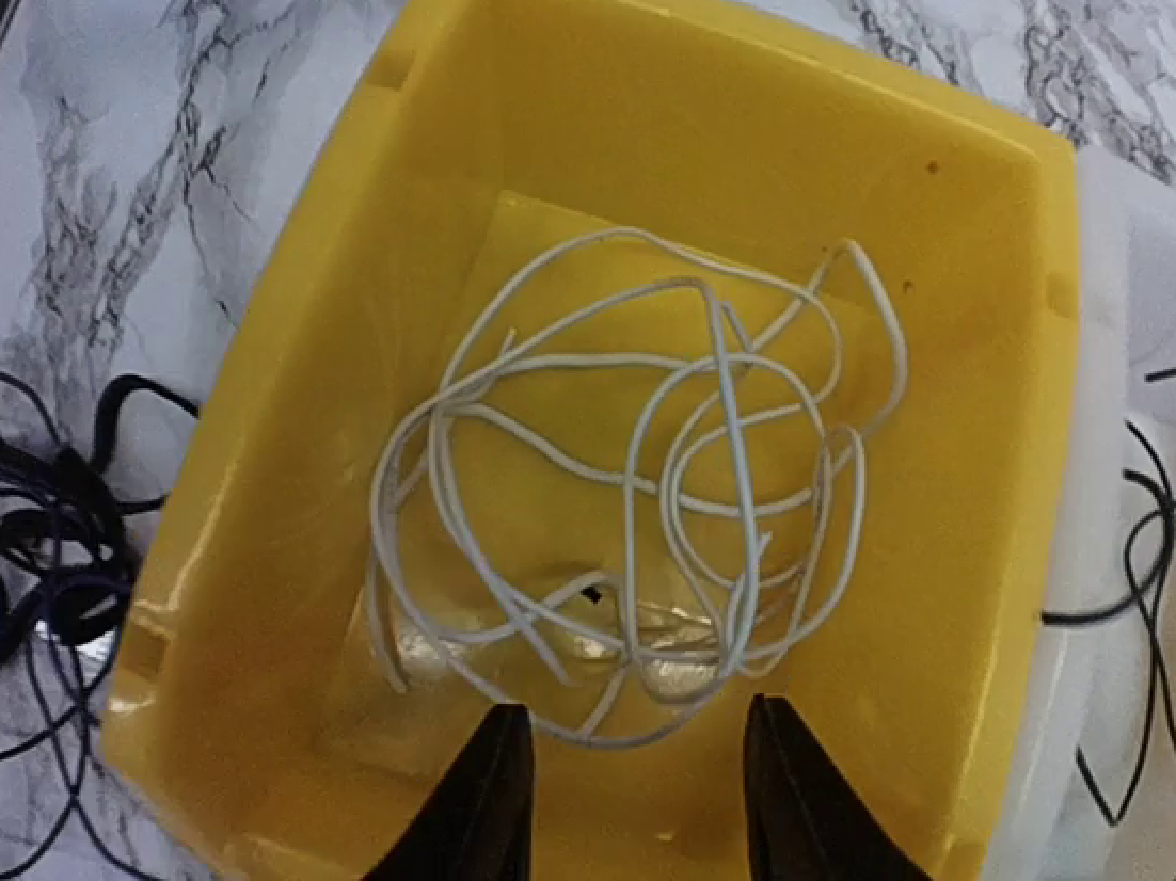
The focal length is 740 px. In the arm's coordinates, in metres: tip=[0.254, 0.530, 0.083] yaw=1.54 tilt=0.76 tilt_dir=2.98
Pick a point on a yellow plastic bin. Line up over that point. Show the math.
Yellow plastic bin: at (549, 86)
Spot straight below the gripper: (604, 683)
Error right in the picture ≈ -0.014 m
Error up in the picture ≈ 0.113 m
Picture right, in the arm's axes = (cos(yaw), sin(yaw)) = (cos(1.54), sin(1.54)) = (0.031, 1.000)
Picture up, in the arm's axes = (-sin(yaw), cos(yaw)) = (-1.000, 0.031)
Move = error right × picture right + error up × picture up = -0.014 × (0.031, 1.000) + 0.113 × (-1.000, 0.031) = (-0.113, -0.010) m
New position = tip + move = (0.254, 0.530) + (-0.113, -0.010) = (0.141, 0.520) m
Length of the move = √((-0.113)² + (-0.010)²) = 0.113 m
Lined up to begin with (within 0.02 m)? 0.113 ≥ 0.02, so no
